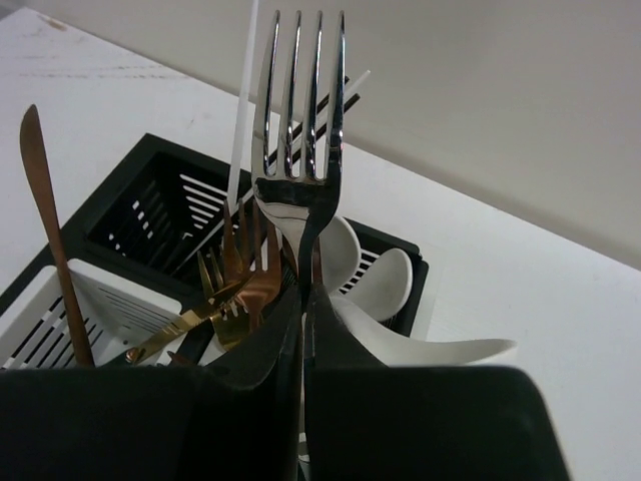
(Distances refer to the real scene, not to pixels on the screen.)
The straight-line distance between the spot at pixel (428,252) and the spot at pixel (232,28) is 30.4 cm.
The distance of the spot at pixel (400,102) from the spot at pixel (161,31) is about 28.5 cm.
Relative to the camera, the spot at pixel (289,235) sits at a depth of 13.5 cm.
